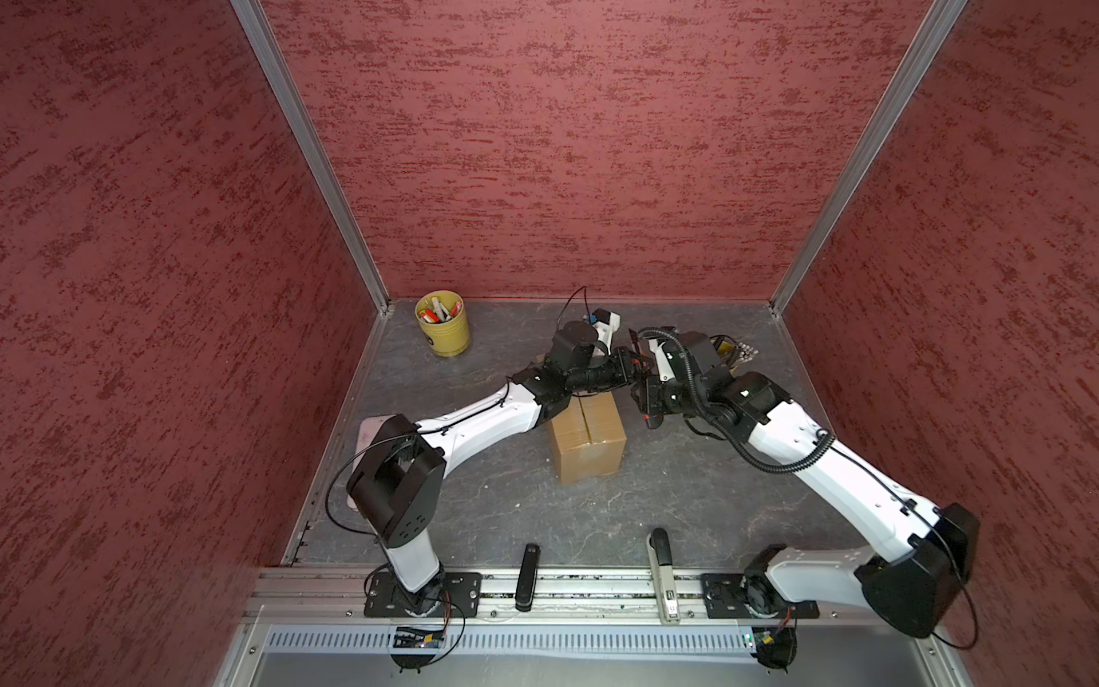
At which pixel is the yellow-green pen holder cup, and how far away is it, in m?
(448, 335), 1.002 m
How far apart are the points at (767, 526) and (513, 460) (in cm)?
54.5
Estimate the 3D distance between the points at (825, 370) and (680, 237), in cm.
51.2
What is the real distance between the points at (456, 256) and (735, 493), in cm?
90.3
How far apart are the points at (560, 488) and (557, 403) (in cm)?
33.3
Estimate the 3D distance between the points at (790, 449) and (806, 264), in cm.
83.3
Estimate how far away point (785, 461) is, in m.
0.500
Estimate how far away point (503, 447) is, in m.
0.939
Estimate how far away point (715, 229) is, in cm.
107.1
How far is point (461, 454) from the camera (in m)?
0.507
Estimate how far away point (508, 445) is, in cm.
94.8
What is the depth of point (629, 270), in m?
1.174
